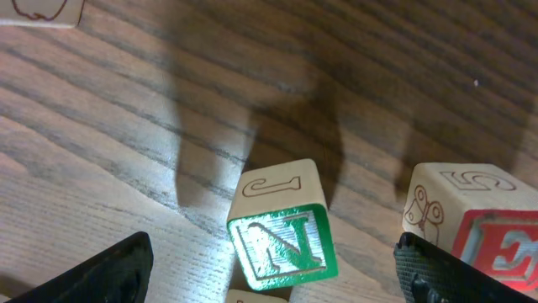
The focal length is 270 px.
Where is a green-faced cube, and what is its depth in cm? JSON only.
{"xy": [279, 230], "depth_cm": 7.9}
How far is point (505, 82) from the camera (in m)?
0.090
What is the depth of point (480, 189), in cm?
8.4
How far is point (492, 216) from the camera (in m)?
0.076
